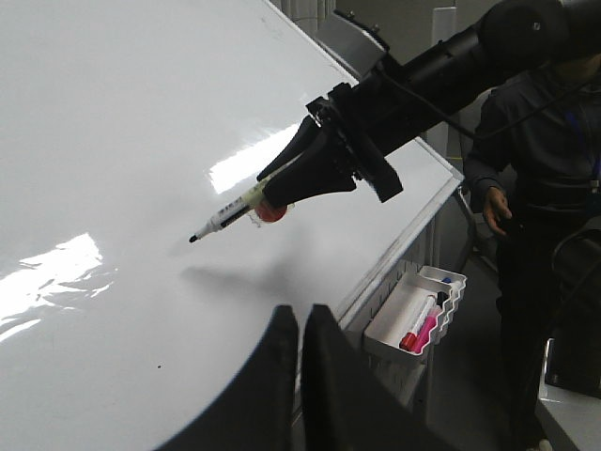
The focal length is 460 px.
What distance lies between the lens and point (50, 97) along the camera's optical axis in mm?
448

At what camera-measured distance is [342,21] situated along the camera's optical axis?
0.307 metres

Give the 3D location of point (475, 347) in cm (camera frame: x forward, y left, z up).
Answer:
(175.1, -65.5, -52.7)

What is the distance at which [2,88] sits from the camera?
423mm

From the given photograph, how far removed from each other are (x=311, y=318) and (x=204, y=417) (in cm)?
4.2

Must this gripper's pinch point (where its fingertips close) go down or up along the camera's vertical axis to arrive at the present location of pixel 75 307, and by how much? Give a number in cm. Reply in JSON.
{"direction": "down", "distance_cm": 3.8}

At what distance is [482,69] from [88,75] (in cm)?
39.3

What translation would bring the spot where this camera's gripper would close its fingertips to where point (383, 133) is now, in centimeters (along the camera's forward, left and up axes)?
(23.9, -6.4, 8.9)

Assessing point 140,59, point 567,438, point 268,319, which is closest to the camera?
point 268,319

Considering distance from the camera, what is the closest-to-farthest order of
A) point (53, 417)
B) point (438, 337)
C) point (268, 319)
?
point (53, 417)
point (268, 319)
point (438, 337)

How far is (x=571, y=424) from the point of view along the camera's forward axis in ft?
1.560

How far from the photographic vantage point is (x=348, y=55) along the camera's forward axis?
317 millimetres

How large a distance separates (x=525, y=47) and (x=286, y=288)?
28.4 centimetres

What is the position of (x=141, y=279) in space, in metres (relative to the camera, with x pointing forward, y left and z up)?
(0.369, 0.127, -0.058)

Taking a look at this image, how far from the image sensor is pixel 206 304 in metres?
0.385

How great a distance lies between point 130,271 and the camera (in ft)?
1.210

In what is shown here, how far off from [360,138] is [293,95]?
39.6cm

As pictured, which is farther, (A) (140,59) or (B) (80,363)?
(A) (140,59)

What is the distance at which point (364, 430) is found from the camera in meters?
0.064

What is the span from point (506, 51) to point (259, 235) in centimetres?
27.4

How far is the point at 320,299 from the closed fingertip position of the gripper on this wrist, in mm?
352

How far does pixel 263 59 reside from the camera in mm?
739

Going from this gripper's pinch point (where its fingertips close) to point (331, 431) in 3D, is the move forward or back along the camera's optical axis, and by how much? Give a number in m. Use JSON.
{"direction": "back", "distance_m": 0.052}

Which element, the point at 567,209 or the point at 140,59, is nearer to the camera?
the point at 140,59

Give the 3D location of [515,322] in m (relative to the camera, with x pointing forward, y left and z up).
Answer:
(1.289, -0.591, -0.320)

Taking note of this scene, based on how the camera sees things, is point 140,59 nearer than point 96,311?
No

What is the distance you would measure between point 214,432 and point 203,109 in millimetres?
539
